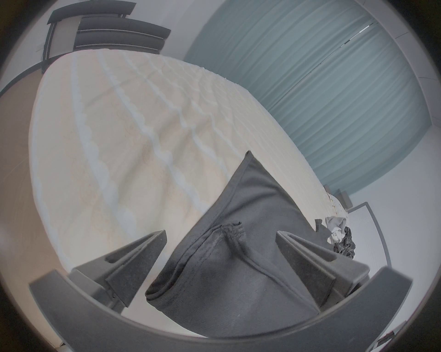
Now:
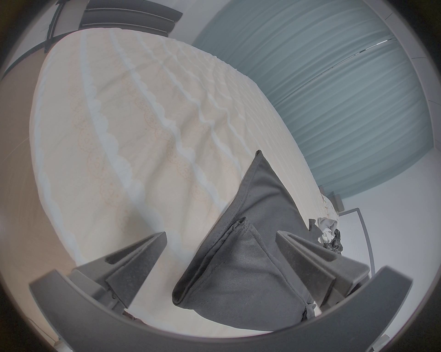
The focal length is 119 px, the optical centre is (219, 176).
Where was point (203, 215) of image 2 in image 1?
[180, 216]
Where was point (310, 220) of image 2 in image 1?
[316, 220]
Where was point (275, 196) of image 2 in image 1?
[271, 196]
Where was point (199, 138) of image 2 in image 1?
[178, 141]
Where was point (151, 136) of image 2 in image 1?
[130, 141]
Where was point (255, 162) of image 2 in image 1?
[244, 162]
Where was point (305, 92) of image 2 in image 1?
[297, 93]
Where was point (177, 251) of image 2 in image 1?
hidden
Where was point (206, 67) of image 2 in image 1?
[192, 77]
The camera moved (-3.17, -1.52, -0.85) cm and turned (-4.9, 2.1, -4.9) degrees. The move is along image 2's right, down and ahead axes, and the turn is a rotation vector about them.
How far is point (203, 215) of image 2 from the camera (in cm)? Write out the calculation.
Match in image 1: (180, 216)
Lens distortion: small
With the camera's turn undone = (180, 216) rotated by (4.9, -2.1, 4.9) degrees = (173, 202)
Parallax in x = 173 − 203 = -30 px
Pixels from centre = 173 − 219 = -46 px
Depth = (focal length × move right − pixels from centre × move ahead) ÷ parallax = (119 × (-3.17) − (-46) × (-0.85)) ÷ (-30) = (-377.23 − 39.1) ÷ (-30) = -416.33 ÷ (-30) = 13.9 cm
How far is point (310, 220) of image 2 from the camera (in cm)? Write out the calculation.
Match in image 1: (316, 220)
Lens distortion: too large to triangulate
Depth by eye ≈ 42.9 cm
